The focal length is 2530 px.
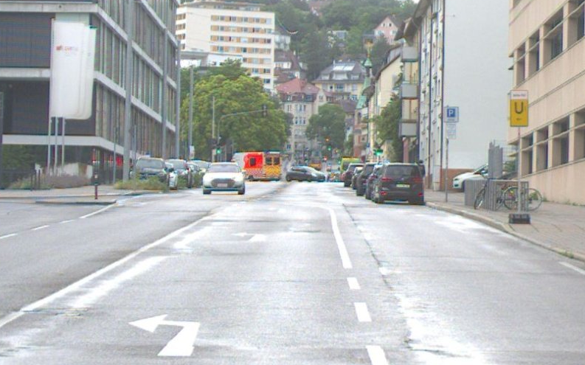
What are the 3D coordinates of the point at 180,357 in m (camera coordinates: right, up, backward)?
(-0.85, -1.32, -19.17)

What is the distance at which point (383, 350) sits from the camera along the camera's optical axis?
65.5 feet

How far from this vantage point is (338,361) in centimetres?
1868

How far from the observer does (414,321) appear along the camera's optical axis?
76.2ft

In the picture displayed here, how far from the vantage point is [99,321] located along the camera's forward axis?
74.8 feet

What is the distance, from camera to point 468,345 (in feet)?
67.3

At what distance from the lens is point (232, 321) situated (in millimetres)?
22954

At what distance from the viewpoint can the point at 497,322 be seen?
2344 cm

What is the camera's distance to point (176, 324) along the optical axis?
22637mm

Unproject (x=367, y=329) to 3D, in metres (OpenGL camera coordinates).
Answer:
(0.65, -1.28, -22.04)

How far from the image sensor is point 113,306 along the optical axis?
25.3 metres
